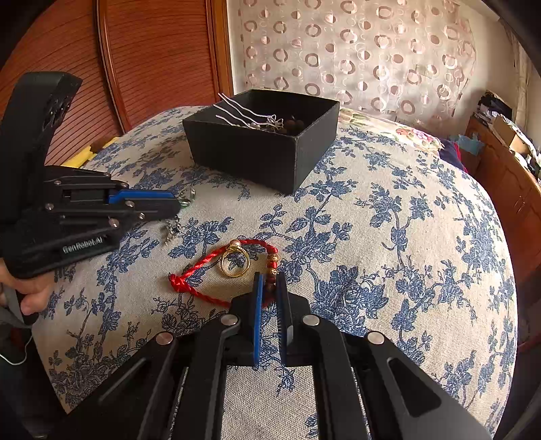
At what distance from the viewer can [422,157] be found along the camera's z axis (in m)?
0.230

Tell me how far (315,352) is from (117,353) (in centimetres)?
13.0

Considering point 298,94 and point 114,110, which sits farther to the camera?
point 114,110

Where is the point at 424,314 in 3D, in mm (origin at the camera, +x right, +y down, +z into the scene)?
(107, 59, 106)

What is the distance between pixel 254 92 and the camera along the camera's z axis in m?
0.244

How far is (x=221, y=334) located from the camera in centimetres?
7.0

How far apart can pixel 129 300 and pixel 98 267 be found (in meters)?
0.055

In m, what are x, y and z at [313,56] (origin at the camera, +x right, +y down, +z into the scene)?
(0.410, -1.593, 1.409)

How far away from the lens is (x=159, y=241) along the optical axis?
155 mm

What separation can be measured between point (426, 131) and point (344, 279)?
2155 mm

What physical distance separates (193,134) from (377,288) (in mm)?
212

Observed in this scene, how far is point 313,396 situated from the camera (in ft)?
0.276

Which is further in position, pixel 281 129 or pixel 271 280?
pixel 281 129

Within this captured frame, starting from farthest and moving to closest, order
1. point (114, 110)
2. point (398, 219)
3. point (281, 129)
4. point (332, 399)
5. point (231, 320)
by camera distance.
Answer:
point (114, 110) > point (281, 129) > point (398, 219) > point (231, 320) > point (332, 399)

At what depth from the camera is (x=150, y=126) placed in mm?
345

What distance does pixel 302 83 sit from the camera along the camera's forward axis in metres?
1.672

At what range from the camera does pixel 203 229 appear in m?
0.161

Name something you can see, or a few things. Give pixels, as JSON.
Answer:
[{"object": "red cord bracelet", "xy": [202, 264]}, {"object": "gold ring", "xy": [235, 264]}]
